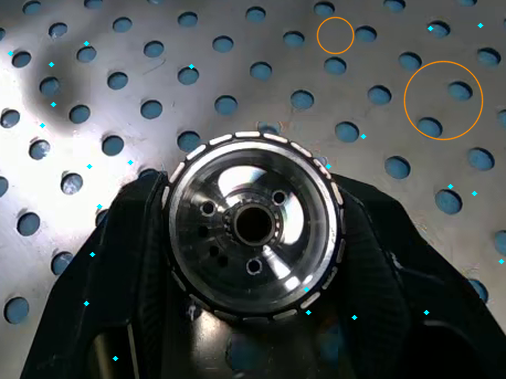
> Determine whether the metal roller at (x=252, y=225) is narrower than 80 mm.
Yep
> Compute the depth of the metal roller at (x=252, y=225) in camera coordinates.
85 mm
